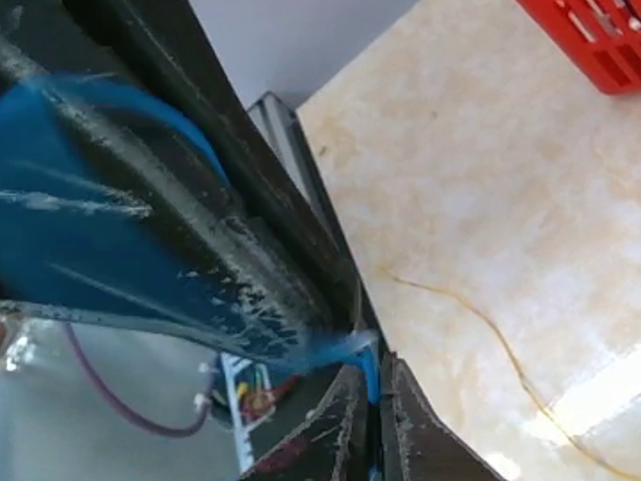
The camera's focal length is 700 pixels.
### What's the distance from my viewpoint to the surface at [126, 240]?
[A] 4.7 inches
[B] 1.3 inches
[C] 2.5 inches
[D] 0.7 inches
A

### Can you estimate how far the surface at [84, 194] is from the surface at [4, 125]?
0.6 inches

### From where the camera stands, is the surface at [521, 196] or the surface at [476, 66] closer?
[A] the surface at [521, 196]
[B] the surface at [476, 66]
A

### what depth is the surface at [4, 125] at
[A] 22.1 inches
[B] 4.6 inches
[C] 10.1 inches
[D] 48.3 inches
B

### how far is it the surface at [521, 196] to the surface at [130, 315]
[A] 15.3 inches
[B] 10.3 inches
A

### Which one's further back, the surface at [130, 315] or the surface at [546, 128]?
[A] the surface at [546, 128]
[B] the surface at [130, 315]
A

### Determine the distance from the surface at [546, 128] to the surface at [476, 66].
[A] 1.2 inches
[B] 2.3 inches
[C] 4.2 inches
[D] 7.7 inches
C

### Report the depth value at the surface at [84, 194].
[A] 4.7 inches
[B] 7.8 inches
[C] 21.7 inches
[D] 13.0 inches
A

